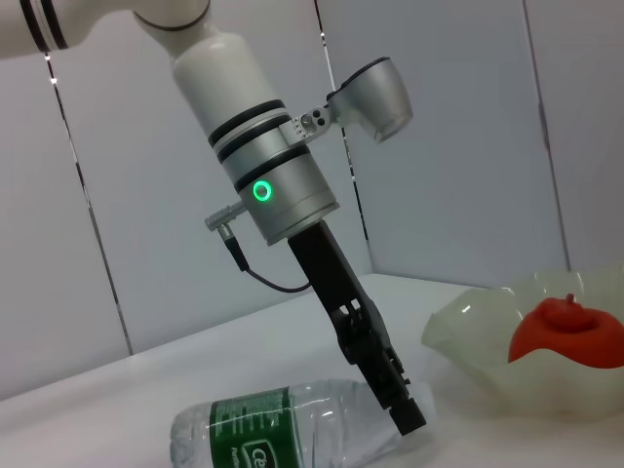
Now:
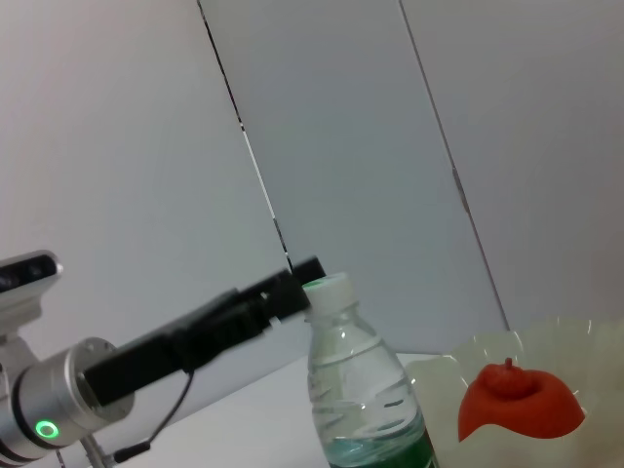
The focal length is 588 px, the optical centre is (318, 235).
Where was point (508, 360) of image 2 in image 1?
[570, 295]
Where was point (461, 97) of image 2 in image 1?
[561, 27]
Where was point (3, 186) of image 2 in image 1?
[93, 78]
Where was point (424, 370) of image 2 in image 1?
[480, 298]
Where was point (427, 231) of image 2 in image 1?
[501, 166]
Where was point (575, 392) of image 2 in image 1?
out of view
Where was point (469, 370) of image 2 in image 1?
[526, 303]
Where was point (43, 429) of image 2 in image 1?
moved
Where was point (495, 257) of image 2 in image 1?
[569, 198]
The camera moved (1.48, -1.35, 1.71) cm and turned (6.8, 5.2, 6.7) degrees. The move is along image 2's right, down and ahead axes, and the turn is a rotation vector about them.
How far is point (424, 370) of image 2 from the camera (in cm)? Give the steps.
In image 1: (480, 298)
Lens distortion: small
Corrected for the turn = (480, 298) rotated by (-6.8, -5.2, -6.7) degrees = (436, 351)
Disparity in y = 351 − 370 = -19 px
Pixels from centre = 351 − 235 = 116 px
Depth = (focal length × move down − pixels from centre × move ahead) / disparity = (588 × (-1.35) − 116 × 1.71) / (-19) = (-793.8 − 198.36) / (-19) = -992.16 / (-19) = 52.2 cm
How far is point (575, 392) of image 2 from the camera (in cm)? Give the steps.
In image 1: out of view, so can't triangulate
Estimated depth ≈ 48.3 cm
